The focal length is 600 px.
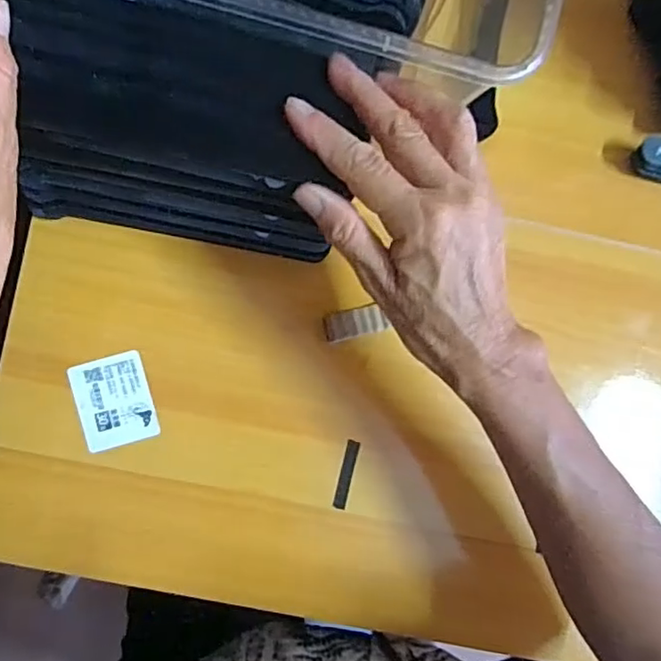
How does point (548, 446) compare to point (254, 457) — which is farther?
point (254, 457)

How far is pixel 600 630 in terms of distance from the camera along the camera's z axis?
0.329m

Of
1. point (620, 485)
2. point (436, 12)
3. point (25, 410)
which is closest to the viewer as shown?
point (620, 485)

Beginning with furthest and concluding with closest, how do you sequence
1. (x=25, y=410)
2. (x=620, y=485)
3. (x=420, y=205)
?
(x=25, y=410) > (x=620, y=485) > (x=420, y=205)

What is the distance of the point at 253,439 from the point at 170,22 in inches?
9.67

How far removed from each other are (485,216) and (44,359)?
0.289 m

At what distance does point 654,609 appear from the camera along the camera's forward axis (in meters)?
0.309

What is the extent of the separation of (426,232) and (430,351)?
0.199ft

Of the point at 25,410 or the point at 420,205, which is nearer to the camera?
the point at 420,205

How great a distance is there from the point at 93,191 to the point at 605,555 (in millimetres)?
349

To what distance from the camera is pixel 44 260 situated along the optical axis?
39.3 cm

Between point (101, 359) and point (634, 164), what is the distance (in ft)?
1.306

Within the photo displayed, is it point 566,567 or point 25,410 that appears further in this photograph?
point 25,410

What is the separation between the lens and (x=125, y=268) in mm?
402

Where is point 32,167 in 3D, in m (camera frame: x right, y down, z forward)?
(-0.172, -0.094, 0.336)

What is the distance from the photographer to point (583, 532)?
1.019 feet

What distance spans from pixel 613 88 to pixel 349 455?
32.0 centimetres

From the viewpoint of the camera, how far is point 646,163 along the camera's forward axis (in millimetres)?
457

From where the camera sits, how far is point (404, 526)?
408 mm

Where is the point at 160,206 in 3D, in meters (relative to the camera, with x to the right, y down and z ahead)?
(-0.107, -0.077, 0.373)

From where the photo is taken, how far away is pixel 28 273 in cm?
39.0

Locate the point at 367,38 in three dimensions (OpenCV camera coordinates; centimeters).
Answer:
(1.5, -13.2, 29.1)

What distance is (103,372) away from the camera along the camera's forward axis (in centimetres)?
38.9
